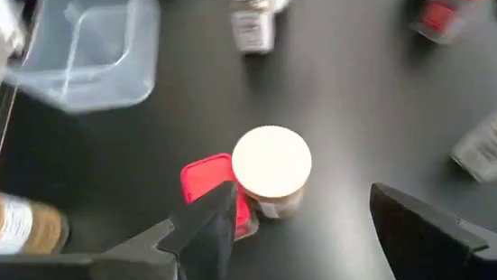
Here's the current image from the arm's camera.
The gap between the jaw tips and the white-lidded round jar at [259, 42] is about 32.6 centimetres.
The distance from the camera to the brown cork-topped jar at [26, 224] comes out to 26.2 centimetres.
The end effector points straight at the brown cork-topped jar at [26, 224] after shifting 24.0 centimetres to the left and 10.6 centimetres down.
